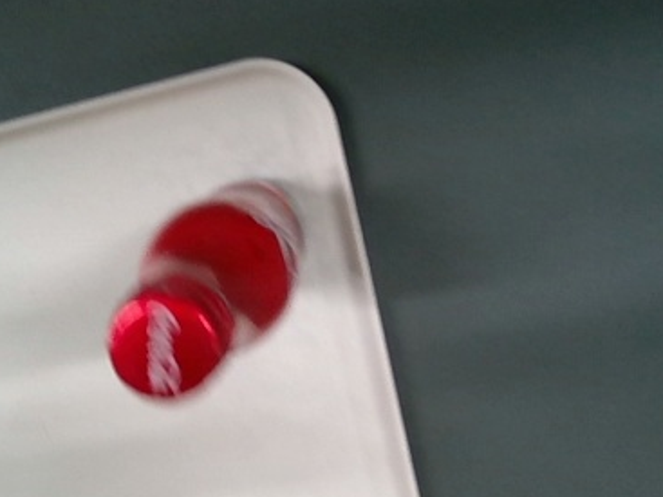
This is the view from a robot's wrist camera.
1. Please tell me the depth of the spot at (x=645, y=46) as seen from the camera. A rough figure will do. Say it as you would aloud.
Thirteen inches.
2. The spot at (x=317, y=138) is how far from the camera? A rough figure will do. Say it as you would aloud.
Thirteen inches.
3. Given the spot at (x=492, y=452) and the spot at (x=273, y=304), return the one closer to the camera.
The spot at (x=273, y=304).
